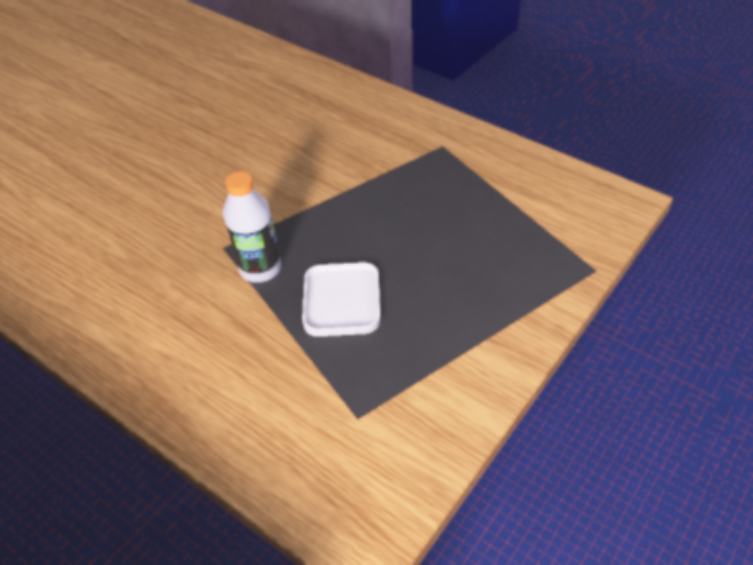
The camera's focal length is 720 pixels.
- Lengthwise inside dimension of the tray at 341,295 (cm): 10.3
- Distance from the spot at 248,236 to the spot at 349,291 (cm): 14.2
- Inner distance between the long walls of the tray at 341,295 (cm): 8.8
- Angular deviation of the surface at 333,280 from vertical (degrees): 90
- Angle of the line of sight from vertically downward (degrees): 42
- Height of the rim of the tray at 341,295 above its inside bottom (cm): 0.9
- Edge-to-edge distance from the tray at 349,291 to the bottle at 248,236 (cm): 4.1
